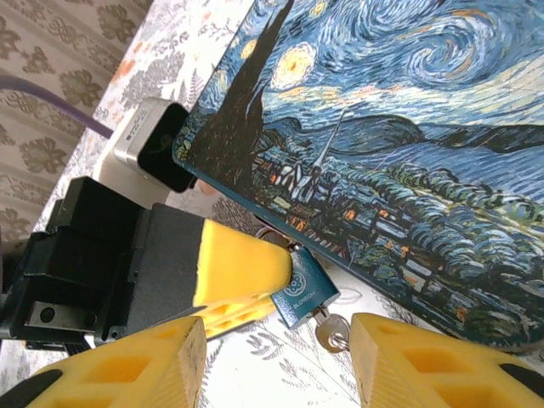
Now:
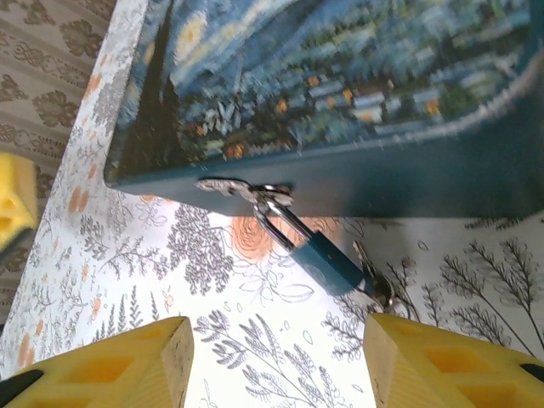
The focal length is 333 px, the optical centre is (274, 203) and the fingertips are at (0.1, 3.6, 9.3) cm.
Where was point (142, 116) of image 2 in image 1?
[224, 116]
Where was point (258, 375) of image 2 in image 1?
[297, 368]
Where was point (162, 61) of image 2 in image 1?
[260, 72]
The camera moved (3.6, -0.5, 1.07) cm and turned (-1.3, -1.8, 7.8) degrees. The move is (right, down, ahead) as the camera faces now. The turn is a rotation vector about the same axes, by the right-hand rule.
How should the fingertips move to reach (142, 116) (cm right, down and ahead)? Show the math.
In image 1: (224, 116)
Lens distortion: small
With the camera's turn undone = (224, 116) rotated by (1.3, 1.8, -7.8) degrees = (223, 115)
Parallax in x = 223 - 142 = 81 px
Pixels from centre = 223 - 274 = -51 px
Depth = (focal length · move right - pixels from centre · move ahead) / parallax = (333 · 3.6 - (-51) · 1.07) / 81 = (1198.8 - (-54.57)) / 81 = 1253.37 / 81 = 15.5 cm
Right of the camera = (x - centre x) · depth / focal length = (142 - 274) · 15.5 / 333 = -6.1 cm
Down from the camera = (y - centre y) · depth / focal length = (116 - 203) · 15.5 / 333 = -4.0 cm
Offset = (right, down, depth) - fingertips = (-6.1, -4.0, 15.5) - (0.1, 3.6, 9.3) = (-6.2, -7.6, 6.2) cm
If I closed now, would that point be between the fingertips? no
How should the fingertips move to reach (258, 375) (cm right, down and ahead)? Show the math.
In image 1: (297, 368)
Lens distortion: small
With the camera's turn undone = (297, 368) rotated by (1.3, 1.8, -7.8) degrees = (329, 354)
Parallax in x = 329 - 258 = 71 px
Pixels from centre = 329 - 274 = 55 px
Depth = (focal length · move right - pixels from centre · move ahead) / parallax = (333 · 3.6 - 55 · 1.07) / 71 = (1198.8 - 58.85) / 71 = 1139.95 / 71 = 16.1 cm
Right of the camera = (x - centre x) · depth / focal length = (258 - 274) · 16.1 / 333 = -0.8 cm
Down from the camera = (y - centre y) · depth / focal length = (375 - 203) · 16.1 / 333 = 8.3 cm
Offset = (right, down, depth) - fingertips = (-0.8, 8.3, 16.1) - (0.1, 3.6, 9.3) = (-0.9, 4.7, 6.8) cm
If I closed now, would that point be between the fingertips? no
